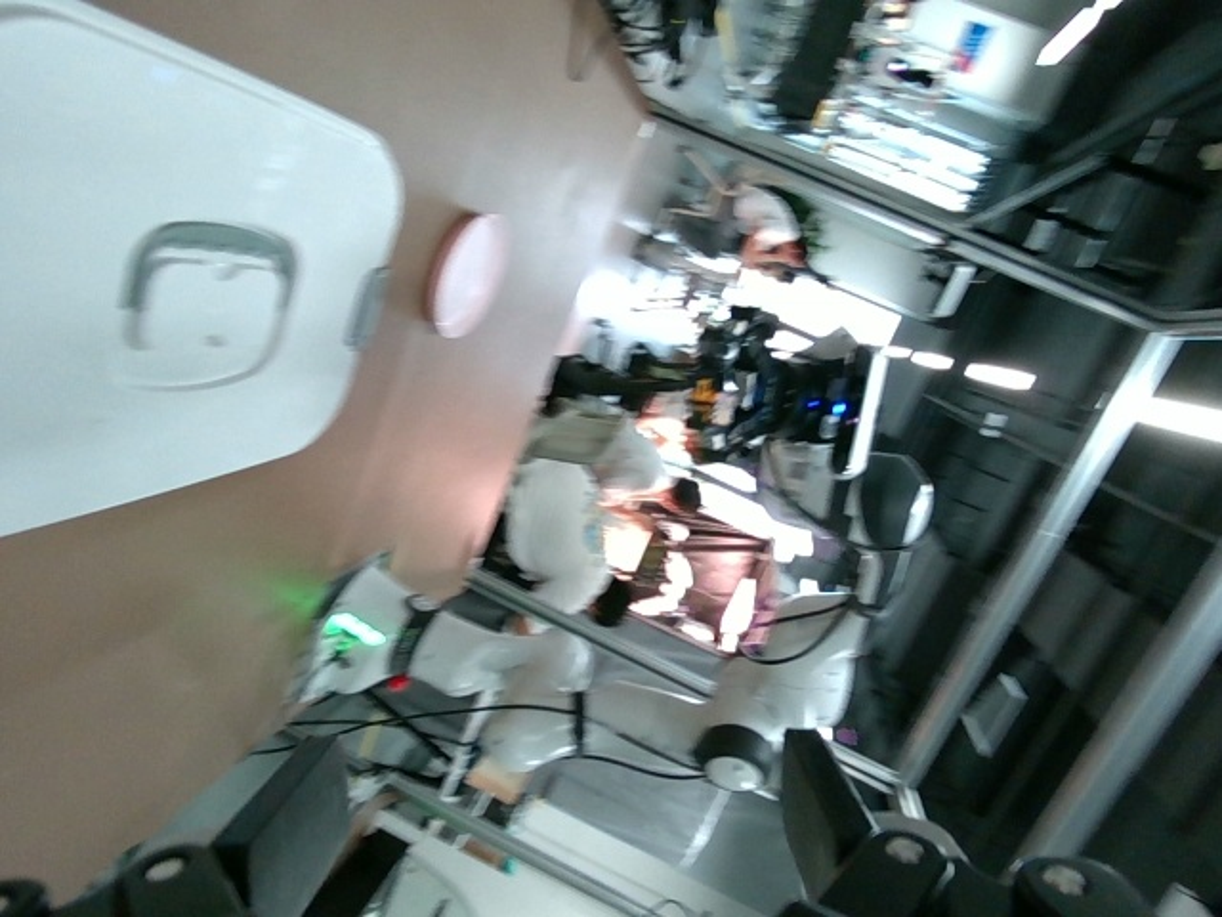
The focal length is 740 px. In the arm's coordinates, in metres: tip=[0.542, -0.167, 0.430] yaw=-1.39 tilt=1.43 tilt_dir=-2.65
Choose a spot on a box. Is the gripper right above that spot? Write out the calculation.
Box: at (151, 325)
Where the gripper would land: left of the image
Gap right in the image ≈ 0.070 m
Gap up in the image ≈ -0.163 m
Image right, in the arm's axes = (cos(yaw), sin(yaw)) = (cos(-1.39), sin(-1.39)) = (0.180, -0.984)
Image up, in the arm's axes = (-sin(yaw), cos(yaw)) = (0.984, 0.180)
Move = gap right × image right + gap up × image up = 0.070 × (0.180, -0.984) + (-0.163) × (0.984, 0.180) = (-0.148, -0.098) m
Target = tip + move = (0.542, -0.167) + (-0.148, -0.098) = (0.394, -0.265) m
Distance to move = √((-0.148)² + (-0.098)²) = 0.178 m
Lined up (within 0.02 m)? 0.178 ≥ 0.02, so no
